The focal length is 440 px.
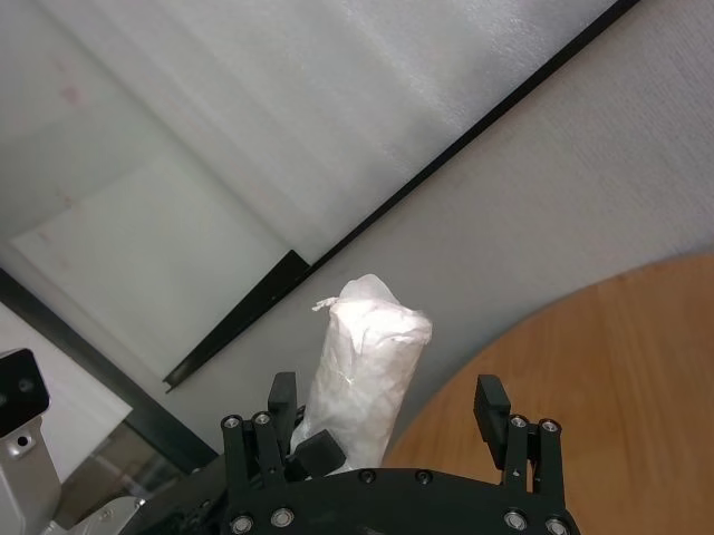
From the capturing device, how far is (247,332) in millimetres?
1130

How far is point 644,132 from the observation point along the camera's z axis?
413 mm

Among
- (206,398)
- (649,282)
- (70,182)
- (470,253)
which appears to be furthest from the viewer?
(206,398)

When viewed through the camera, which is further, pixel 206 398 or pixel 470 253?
pixel 206 398

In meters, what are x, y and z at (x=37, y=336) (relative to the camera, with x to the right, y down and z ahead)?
(-1.551, 0.320, 2.114)

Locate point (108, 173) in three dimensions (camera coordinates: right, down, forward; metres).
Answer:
(-0.543, -0.212, 0.955)

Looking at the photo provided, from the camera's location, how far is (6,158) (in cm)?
117.3

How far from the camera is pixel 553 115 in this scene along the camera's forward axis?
1.450ft

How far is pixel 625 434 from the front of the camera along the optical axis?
35.5cm

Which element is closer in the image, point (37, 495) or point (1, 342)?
point (37, 495)

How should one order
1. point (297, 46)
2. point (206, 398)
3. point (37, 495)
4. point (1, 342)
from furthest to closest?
point (1, 342)
point (206, 398)
point (297, 46)
point (37, 495)

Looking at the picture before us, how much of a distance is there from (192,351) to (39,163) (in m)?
0.686

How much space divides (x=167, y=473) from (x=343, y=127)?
2.392 metres

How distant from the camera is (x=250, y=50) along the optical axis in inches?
21.37

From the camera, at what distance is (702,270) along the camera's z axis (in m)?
0.419

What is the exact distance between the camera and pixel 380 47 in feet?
1.515

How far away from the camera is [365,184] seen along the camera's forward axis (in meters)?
0.592

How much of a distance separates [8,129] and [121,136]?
1.471 feet

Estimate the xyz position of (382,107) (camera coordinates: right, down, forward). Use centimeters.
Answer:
(2.9, -18.8, 50.7)

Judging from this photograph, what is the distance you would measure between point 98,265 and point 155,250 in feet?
1.348

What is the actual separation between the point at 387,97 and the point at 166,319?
1.121 meters

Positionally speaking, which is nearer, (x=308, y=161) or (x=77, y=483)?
(x=308, y=161)

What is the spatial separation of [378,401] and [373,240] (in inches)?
19.40
